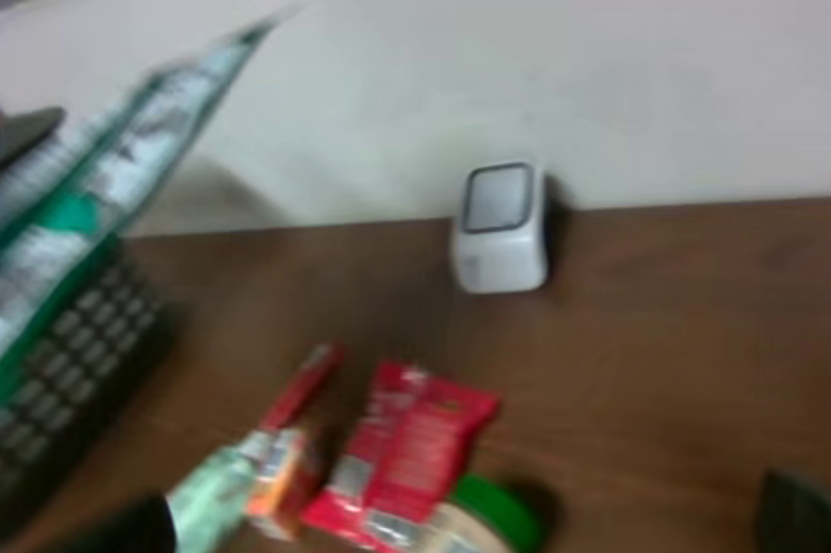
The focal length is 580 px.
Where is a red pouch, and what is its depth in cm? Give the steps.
Pixel: (450, 410)
Endpoints: (374, 549), (462, 387)
Size in the image = √((462 - 374)² + (549 - 387)²) = 184 px
True size ≈ 15.1 cm
Depth = focal length × true size / size in the image = 580 × 15.1 / 184 = 47.6 cm
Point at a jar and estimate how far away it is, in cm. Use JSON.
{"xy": [475, 548], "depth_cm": 34.3}
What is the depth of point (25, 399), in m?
0.55
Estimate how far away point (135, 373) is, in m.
0.67
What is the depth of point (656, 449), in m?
0.42
